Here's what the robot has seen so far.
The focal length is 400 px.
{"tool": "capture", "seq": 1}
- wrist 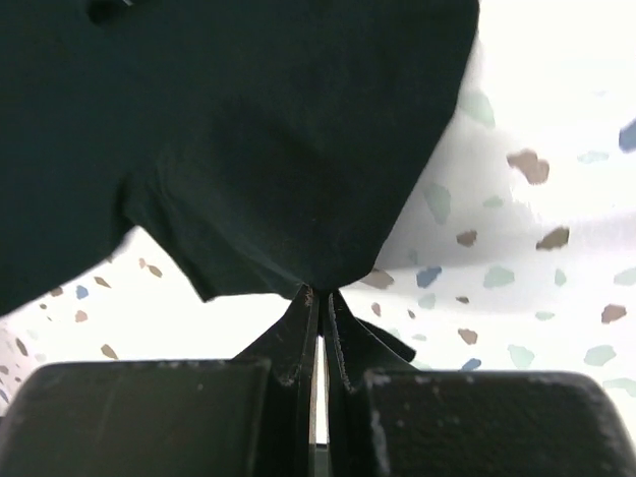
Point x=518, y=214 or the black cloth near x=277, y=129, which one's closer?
Point x=518, y=214
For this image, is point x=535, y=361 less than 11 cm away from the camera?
No
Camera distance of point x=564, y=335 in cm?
Around 19.3 cm
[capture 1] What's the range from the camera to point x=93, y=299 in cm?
Around 32.8 cm
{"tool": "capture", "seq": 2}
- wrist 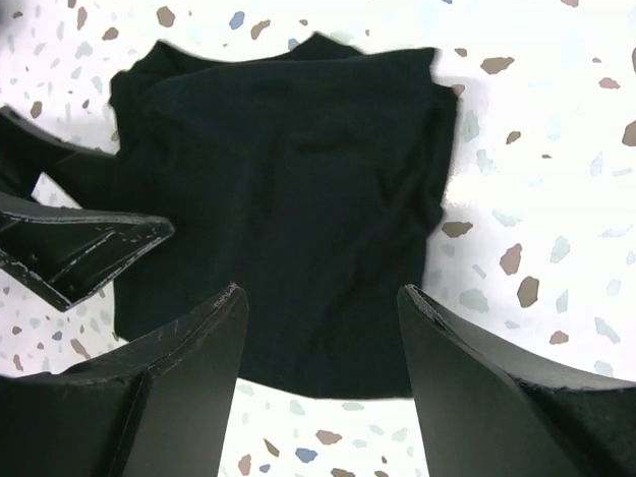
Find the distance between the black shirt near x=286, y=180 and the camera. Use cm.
Around 29.1 cm
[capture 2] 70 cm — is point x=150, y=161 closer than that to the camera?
Yes
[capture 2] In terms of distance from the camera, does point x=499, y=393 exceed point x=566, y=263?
No
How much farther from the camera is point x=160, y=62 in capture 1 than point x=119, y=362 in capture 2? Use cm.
15.2 cm
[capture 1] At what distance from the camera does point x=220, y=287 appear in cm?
Around 26.4 cm
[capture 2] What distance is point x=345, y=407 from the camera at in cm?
Around 30.2 cm
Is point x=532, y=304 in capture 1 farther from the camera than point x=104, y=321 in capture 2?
No
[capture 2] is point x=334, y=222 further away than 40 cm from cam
No
